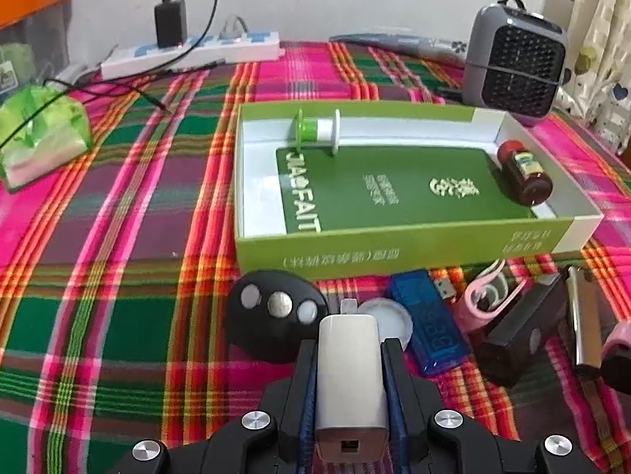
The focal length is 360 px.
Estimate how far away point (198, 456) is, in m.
0.072
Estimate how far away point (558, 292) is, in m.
0.168
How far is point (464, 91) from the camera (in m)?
0.351
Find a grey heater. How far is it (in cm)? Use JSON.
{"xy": [515, 61], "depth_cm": 30.3}
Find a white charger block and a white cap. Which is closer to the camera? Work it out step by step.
White charger block: at (352, 386), depth ≈ 9.7 cm
White cap: at (392, 319), depth ≈ 15.7 cm
Depths: 9.7 < 15.7
Closer: white charger block
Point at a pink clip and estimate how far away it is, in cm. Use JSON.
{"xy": [485, 301], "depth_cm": 18.0}
